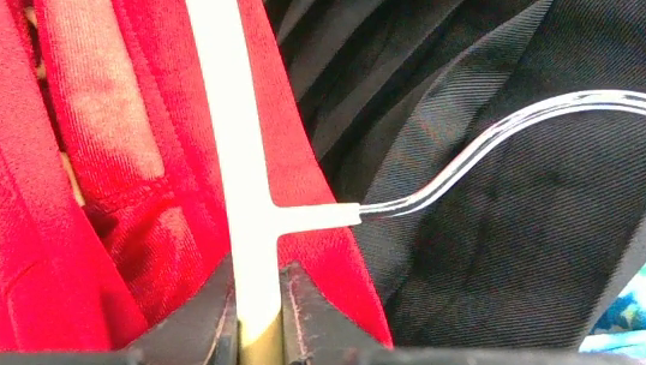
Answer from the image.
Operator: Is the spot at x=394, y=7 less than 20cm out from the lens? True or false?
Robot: false
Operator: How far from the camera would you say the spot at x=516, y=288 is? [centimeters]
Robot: 16.1cm
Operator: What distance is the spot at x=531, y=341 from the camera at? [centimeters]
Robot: 15.4cm
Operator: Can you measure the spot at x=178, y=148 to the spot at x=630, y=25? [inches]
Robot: 5.3in
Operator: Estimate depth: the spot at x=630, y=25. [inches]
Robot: 6.1in
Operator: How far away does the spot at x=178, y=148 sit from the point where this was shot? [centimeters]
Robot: 15.4cm
